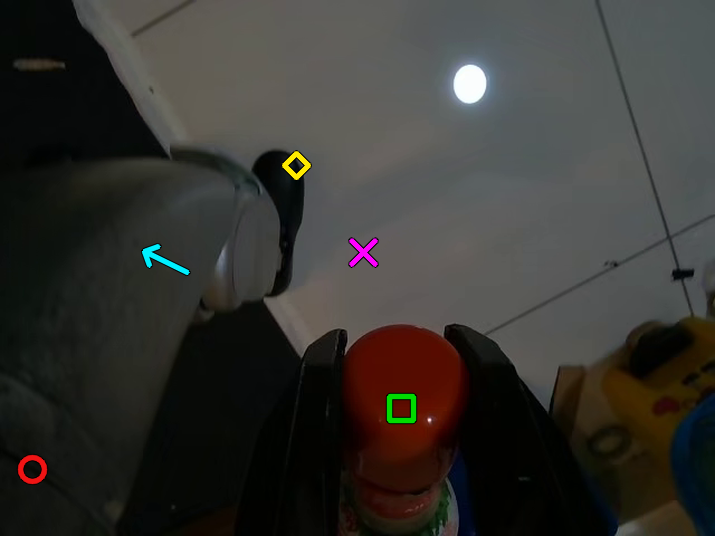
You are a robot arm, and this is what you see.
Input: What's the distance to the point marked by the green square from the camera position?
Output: 0.078 meters
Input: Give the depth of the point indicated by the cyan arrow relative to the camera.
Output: 0.130 meters
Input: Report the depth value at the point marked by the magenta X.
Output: 0.637 meters
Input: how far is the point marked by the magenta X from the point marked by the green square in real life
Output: 0.560 meters
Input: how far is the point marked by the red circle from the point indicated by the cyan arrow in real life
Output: 0.061 meters
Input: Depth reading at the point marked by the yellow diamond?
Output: 0.589 meters
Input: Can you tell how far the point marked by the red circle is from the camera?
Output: 0.087 meters
